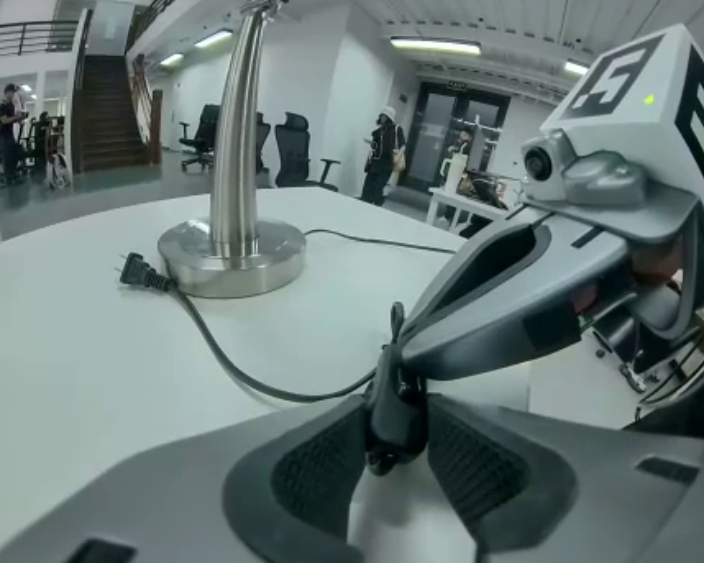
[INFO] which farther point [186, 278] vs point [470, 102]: point [470, 102]
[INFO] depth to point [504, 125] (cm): 316
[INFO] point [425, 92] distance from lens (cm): 380
